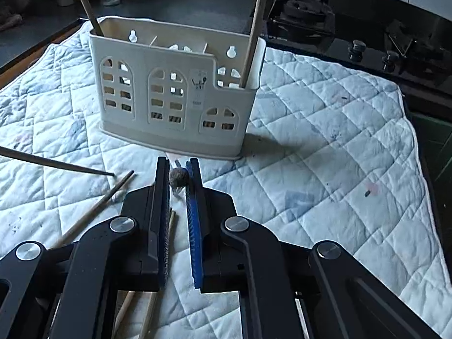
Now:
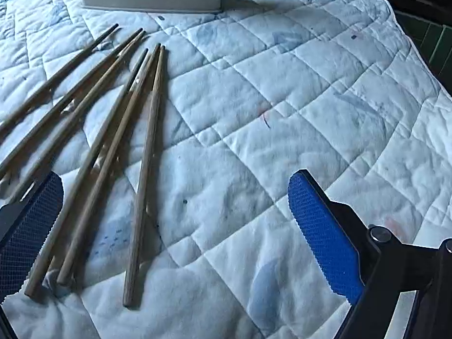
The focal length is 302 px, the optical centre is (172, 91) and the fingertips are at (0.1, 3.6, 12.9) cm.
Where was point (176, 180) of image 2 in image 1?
out of view
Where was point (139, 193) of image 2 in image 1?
out of view
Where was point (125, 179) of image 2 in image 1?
out of view
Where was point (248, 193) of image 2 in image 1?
out of view
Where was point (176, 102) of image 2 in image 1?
[176, 282]
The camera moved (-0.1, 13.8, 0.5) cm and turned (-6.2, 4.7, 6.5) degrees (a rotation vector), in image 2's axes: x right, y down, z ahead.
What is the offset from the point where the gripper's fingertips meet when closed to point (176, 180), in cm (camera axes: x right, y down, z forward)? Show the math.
Match in image 1: out of view, so can't triangulate
Depth ~ 19.1 cm
Right of the camera ~ 0.3 cm
Down from the camera ~ 5.8 cm
From the fingertips = (right, down, depth) - fingertips = (0.3, 5.8, 19.1) - (0.1, 3.6, 12.9) = (0.2, 2.2, 6.2) cm
Is that point where the fingertips would close? no
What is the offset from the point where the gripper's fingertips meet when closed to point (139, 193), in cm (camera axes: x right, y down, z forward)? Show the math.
Match in image 1: out of view, so can't triangulate
Depth ~ 17.9 cm
Right of the camera ~ -2.0 cm
Down from the camera ~ 6.3 cm
From the fingertips = (right, down, depth) - fingertips = (-2.0, 6.3, 17.9) - (0.1, 3.6, 12.9) = (-2.1, 2.7, 5.0) cm
Is that point where the fingertips would close? no
